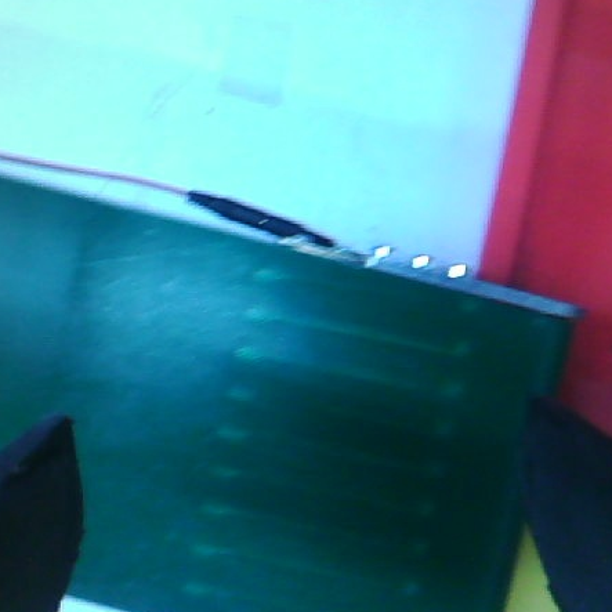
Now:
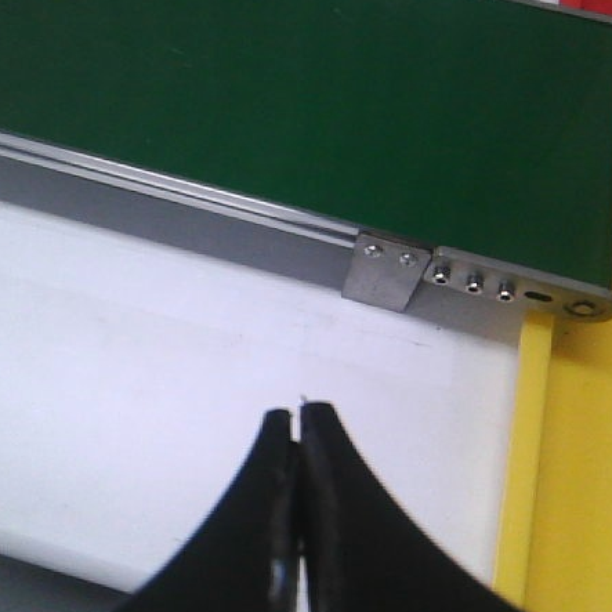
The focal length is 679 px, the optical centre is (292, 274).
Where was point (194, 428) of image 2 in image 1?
out of view
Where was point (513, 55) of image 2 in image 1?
[395, 372]
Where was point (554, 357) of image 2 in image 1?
out of view
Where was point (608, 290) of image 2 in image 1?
out of view
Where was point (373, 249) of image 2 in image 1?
out of view
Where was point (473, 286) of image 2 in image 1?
out of view
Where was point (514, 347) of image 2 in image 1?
out of view
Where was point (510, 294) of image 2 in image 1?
out of view
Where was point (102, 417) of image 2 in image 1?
out of view
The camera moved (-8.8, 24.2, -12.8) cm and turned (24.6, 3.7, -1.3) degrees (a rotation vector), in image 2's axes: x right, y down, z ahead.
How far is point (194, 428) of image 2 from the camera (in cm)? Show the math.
Match in image 1: out of view, so can't triangulate
Estimated depth ≈ 32.6 cm
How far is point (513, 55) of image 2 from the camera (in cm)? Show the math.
Match in image 1: (395, 372)
Lens distortion: small
Corrected for the turn = (395, 372) rotated by (-24.6, -3.7, 1.3) degrees = (358, 712)
Disparity in y = 712 - 55 = 657 px
Pixels from centre = 712 - 274 = 438 px
Depth = (focal length × move down - pixels from centre × move ahead) / disparity = (679 × 24.2 - 438 × (-12.8)) / 657 = (16431.8 - (-5606.4)) / 657 = 22038.2 / 657 = 33.5 cm
